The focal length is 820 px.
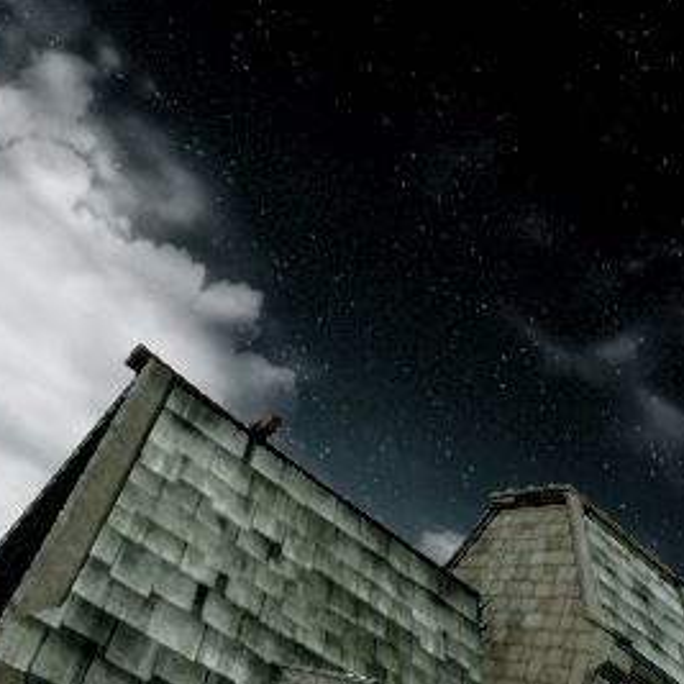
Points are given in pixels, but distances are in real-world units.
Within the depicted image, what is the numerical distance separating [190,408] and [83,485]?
10.1 ft

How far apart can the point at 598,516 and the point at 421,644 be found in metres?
5.16

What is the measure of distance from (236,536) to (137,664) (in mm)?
3115

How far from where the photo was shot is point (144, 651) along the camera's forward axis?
36.7 feet

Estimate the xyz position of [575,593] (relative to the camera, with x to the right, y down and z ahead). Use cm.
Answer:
(457, 519, 1519)

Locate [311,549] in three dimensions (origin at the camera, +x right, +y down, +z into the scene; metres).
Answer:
(-0.51, 4.10, 14.80)

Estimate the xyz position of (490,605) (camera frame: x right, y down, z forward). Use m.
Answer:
(3.25, 6.04, 17.00)

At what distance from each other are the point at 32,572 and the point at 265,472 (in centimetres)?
517

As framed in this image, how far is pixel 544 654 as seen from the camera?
14778 millimetres

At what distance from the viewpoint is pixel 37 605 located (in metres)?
10.6

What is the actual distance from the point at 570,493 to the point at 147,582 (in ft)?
30.7

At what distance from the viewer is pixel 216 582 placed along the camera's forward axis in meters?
12.8

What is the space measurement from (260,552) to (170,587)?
6.77 ft

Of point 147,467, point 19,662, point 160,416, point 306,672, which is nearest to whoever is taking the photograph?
point 19,662

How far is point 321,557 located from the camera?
14.8 metres

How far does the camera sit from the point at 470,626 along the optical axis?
16.5m

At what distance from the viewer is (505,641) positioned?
52.0 ft

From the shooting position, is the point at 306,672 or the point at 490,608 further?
the point at 490,608

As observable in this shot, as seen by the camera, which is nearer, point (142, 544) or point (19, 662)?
point (19, 662)

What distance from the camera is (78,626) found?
10.8m

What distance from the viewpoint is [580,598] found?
14931 millimetres

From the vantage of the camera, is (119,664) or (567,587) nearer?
(119,664)

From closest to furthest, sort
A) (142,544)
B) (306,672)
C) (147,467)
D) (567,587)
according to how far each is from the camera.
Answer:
(306,672) < (142,544) < (147,467) < (567,587)
